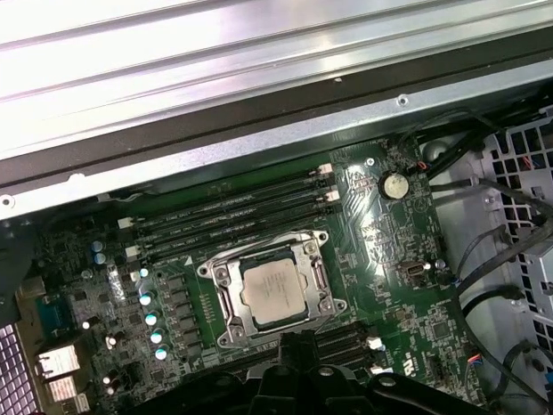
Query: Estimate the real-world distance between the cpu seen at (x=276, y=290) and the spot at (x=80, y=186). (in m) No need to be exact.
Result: 0.18 meters.
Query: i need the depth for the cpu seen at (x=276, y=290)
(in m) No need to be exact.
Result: 0.26 meters.
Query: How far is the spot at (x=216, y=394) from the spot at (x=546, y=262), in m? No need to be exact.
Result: 0.21 meters.
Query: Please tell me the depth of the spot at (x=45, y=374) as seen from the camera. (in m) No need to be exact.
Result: 0.22 meters.
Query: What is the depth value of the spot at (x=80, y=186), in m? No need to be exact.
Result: 0.11 meters.
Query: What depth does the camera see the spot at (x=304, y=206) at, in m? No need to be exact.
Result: 0.27 meters.
